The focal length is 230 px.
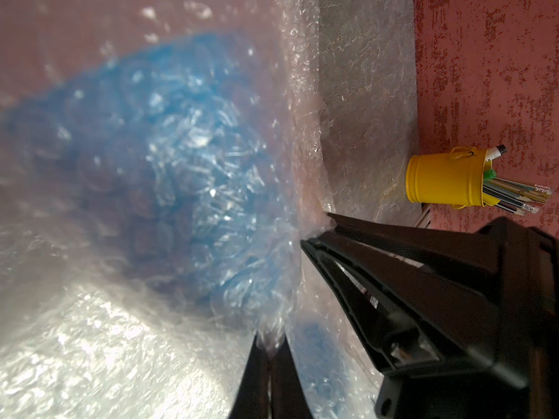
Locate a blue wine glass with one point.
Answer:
[160, 153]

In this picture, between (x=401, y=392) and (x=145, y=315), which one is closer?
(x=401, y=392)

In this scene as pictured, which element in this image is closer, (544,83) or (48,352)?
(48,352)

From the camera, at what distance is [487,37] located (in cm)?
42.5

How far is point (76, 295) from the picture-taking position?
0.114 metres

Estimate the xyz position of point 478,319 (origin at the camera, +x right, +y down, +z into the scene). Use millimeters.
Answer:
(68, 35, 84)

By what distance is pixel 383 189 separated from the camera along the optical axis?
0.414 meters

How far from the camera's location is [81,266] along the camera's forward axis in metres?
0.116

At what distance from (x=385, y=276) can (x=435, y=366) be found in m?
0.034

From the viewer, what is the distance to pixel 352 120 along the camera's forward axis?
0.329 m

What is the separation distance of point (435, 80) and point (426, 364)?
56.9cm

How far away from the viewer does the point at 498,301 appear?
0.090 meters

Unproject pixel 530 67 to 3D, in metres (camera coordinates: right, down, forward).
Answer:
(0.414, -0.220, 0.406)

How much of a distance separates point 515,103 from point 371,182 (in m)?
0.306

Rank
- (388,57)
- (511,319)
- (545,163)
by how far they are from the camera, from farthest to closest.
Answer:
(545,163) → (388,57) → (511,319)

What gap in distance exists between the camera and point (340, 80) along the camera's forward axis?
0.300m

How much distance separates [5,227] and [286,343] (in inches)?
5.02

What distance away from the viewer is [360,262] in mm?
103
